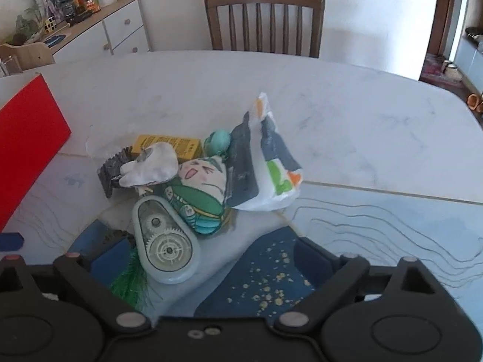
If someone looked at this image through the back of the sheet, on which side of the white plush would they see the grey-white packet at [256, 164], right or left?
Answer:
Left
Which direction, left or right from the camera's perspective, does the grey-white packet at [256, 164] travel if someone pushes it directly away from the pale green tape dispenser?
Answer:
Right
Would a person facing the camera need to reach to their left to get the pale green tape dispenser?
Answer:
No
